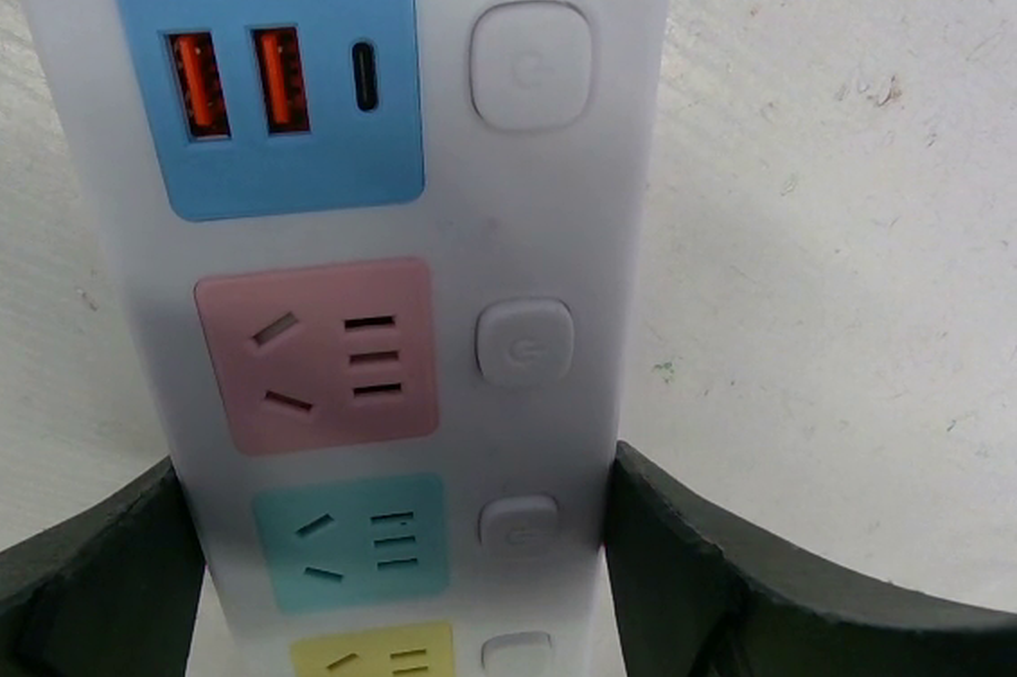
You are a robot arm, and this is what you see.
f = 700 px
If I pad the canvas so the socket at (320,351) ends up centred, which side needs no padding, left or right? Right
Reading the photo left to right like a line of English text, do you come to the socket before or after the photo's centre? Before
